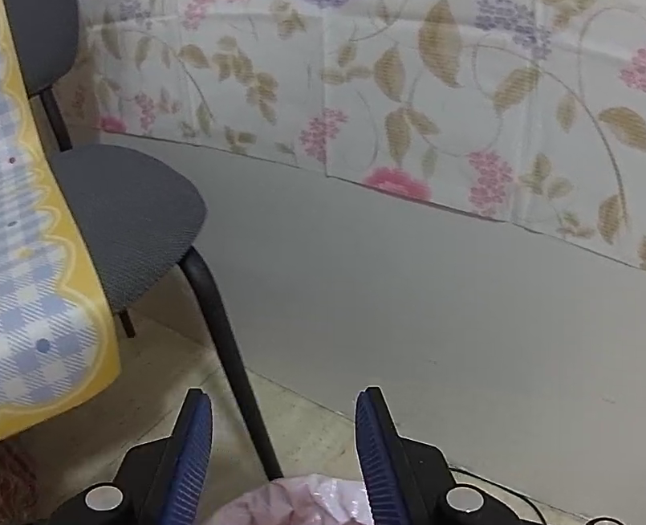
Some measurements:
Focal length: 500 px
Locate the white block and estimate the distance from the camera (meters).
no white block in view

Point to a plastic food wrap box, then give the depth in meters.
not found

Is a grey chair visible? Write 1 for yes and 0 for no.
1

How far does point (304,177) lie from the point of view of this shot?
0.599 meters

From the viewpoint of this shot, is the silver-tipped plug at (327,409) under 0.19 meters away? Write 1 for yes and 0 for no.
not in the image

